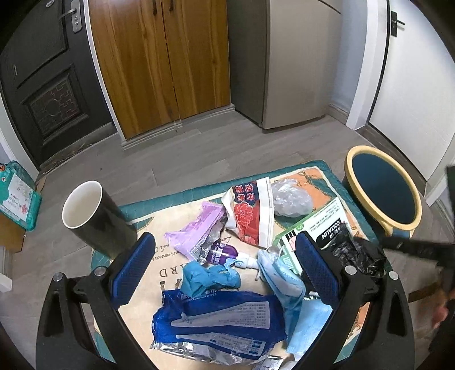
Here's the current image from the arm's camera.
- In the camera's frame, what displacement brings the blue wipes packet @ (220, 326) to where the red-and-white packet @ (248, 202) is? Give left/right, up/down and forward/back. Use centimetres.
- Right 3.9 centimeters, up 13.5 centimeters, forward 10.0 centimeters
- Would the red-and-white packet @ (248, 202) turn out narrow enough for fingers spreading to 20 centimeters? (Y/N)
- Y
